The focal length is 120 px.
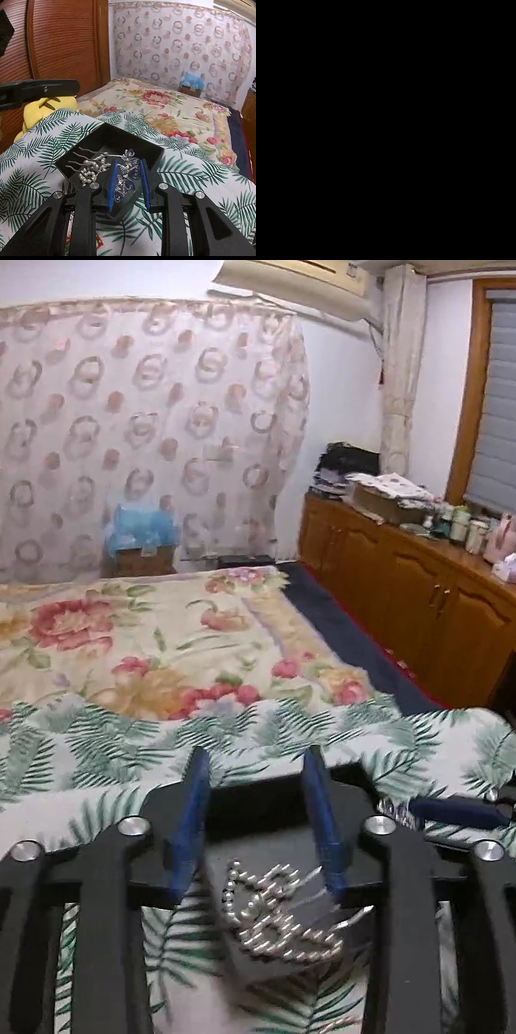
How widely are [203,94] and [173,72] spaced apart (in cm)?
59.5

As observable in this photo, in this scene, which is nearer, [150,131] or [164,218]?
[164,218]

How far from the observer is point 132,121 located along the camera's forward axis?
691 mm

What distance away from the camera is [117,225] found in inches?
5.46

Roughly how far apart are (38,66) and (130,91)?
2.857ft

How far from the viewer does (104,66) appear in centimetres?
138.4

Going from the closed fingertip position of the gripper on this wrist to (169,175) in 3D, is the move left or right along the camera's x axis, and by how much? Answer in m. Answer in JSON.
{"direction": "right", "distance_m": 0.074}

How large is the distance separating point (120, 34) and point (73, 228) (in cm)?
234.8

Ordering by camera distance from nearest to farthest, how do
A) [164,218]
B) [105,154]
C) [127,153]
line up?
1. [164,218]
2. [127,153]
3. [105,154]

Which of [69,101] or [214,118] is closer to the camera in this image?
[69,101]

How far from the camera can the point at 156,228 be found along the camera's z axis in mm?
132

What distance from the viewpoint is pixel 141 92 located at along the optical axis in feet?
3.809

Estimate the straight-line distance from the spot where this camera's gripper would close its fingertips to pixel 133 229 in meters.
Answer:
0.110

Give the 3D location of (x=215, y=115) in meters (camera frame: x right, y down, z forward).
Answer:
(0.776, -0.115, 0.874)

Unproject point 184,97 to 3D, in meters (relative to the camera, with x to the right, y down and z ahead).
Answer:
(0.570, -0.317, 1.110)

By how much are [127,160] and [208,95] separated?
2033 mm

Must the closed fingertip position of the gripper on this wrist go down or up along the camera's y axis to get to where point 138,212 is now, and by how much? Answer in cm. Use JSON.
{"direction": "down", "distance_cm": 9.1}

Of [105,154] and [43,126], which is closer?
[105,154]

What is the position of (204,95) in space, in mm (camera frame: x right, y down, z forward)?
(1234, -530, 1630)

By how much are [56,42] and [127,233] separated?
113.2 cm

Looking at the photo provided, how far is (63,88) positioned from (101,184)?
0.100m

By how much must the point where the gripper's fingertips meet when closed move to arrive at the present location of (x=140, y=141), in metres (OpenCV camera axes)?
(0.019, -0.019, 0.075)

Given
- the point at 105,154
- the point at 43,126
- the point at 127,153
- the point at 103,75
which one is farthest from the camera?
the point at 103,75

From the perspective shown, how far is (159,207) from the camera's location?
0.206ft

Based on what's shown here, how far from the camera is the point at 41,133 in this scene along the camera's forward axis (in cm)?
30.5

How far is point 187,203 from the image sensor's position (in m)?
0.062

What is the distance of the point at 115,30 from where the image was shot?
1645 millimetres
